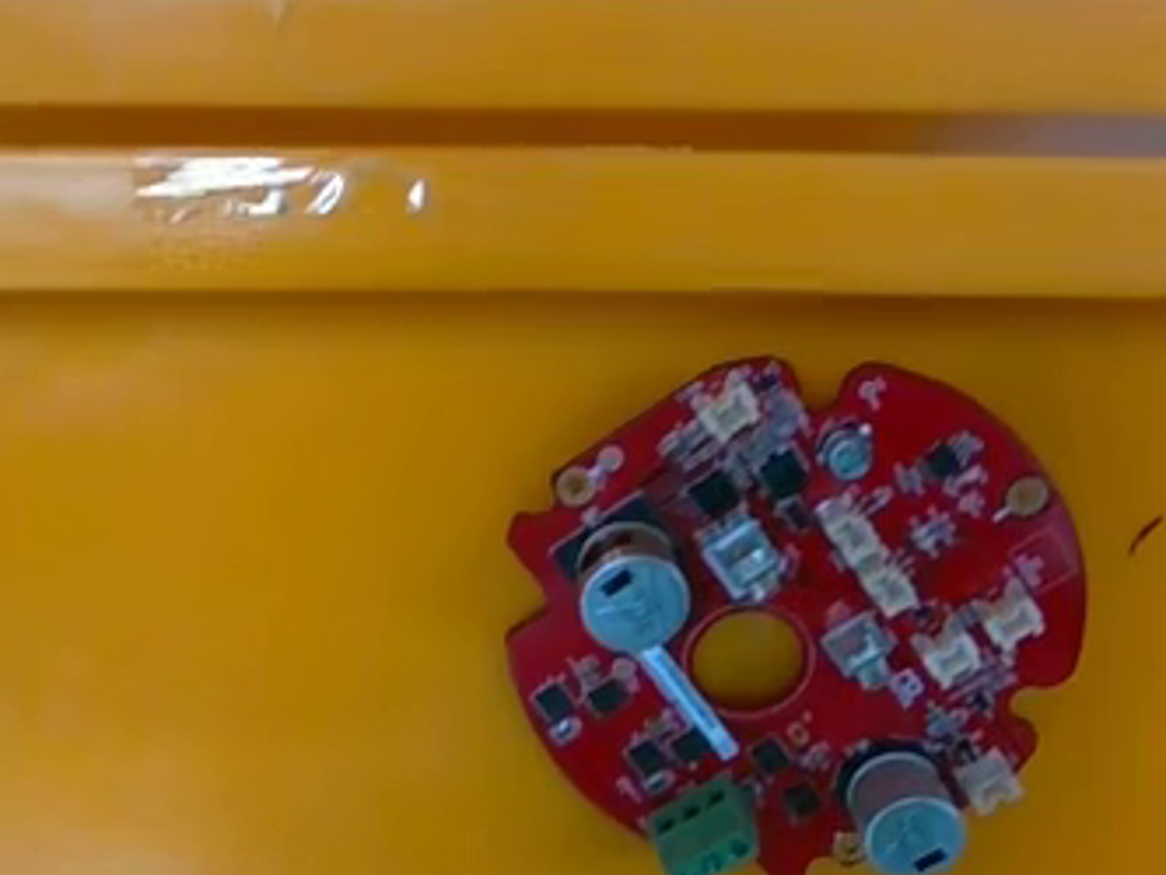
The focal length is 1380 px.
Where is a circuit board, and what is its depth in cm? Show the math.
Location: (912, 561)
Endpoints: (522, 705), (1067, 514)
Span in the image = √((1067 − 522)² + (705 − 514)²) = 577 px
True span ≈ 9.1 cm
Depth = focal length × true span / span in the image = 1380 × 9.1 / 577 = 21.8 cm
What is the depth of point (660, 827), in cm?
23.6
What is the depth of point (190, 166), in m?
0.143
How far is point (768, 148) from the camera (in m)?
0.147
